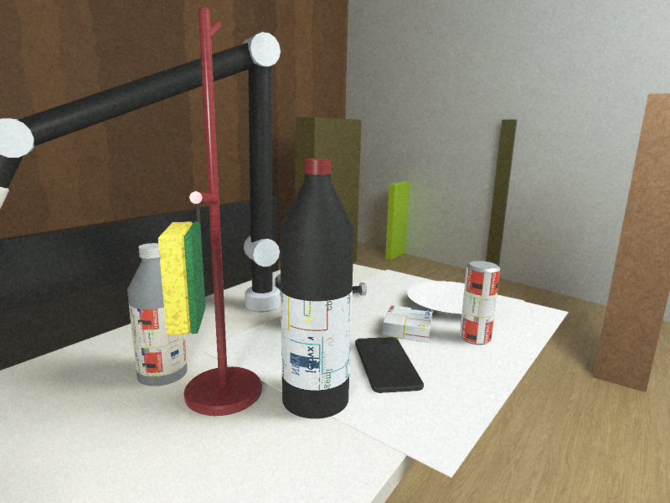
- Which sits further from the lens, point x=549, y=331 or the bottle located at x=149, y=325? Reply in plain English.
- Ranking the bottle located at x=149, y=325 and point x=549, y=331 by depth, the farther comes out as point x=549, y=331.
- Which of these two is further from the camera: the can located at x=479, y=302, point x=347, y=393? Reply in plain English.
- Of the pair the can located at x=479, y=302 and point x=347, y=393, the one farther out is the can located at x=479, y=302.
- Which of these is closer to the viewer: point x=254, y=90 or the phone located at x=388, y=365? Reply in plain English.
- Measured from the camera, the closer of point x=254, y=90 and the phone located at x=388, y=365 is the phone located at x=388, y=365.
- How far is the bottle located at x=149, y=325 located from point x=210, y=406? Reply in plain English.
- Taking depth into account, the bottle located at x=149, y=325 and point x=210, y=406 are 5.4 in apart.
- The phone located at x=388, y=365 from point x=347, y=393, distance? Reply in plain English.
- From the phone located at x=388, y=365 to point x=347, y=393 it is 4.3 in.
